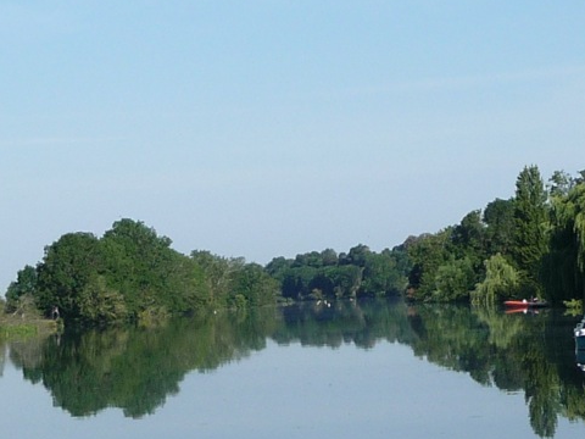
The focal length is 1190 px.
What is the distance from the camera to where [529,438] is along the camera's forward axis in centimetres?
2623

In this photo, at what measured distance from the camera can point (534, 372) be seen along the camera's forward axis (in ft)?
138

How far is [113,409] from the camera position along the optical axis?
38.5 meters

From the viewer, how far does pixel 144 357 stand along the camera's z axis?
6632 centimetres

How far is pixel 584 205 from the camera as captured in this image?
6418 cm

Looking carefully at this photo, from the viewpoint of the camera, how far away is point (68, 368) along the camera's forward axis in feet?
196
